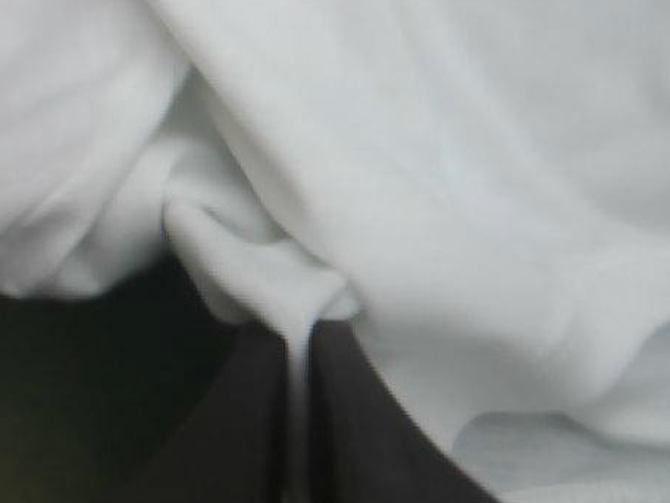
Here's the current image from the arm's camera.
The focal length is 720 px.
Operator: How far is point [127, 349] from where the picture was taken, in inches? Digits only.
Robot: 7
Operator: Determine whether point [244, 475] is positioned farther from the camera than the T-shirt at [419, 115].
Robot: no
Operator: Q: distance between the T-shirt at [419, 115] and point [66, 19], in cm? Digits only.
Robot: 7
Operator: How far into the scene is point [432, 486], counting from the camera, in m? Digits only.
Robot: 0.07
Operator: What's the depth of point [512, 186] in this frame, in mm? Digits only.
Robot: 142
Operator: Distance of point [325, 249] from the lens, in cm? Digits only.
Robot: 12
